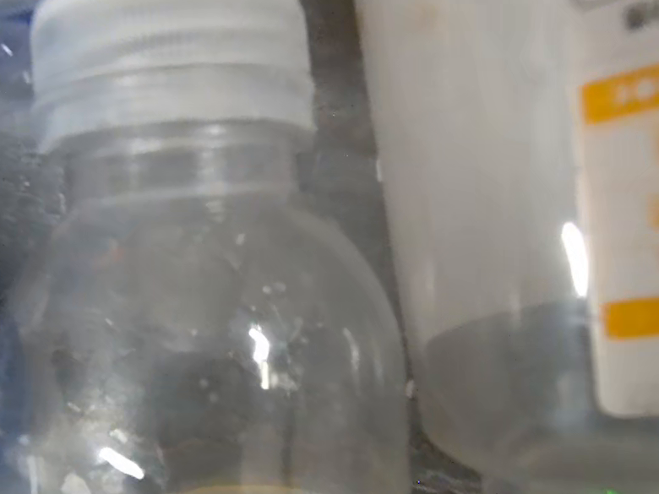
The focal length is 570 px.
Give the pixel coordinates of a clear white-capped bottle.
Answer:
(203, 358)

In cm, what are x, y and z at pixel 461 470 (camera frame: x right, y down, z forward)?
(2.8, 4.7, 12.8)

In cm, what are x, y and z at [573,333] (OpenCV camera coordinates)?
(2.8, 1.0, 7.2)

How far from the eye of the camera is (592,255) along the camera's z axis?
0.070 metres

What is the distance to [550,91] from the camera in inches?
2.73

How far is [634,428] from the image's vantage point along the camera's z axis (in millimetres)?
72

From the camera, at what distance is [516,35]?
0.070 metres

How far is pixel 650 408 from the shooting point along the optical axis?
71 mm

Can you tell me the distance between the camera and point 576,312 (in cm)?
7.2

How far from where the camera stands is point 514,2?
0.069m

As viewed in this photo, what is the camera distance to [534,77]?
0.228 ft

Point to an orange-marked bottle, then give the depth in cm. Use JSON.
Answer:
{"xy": [634, 166], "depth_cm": 6.9}
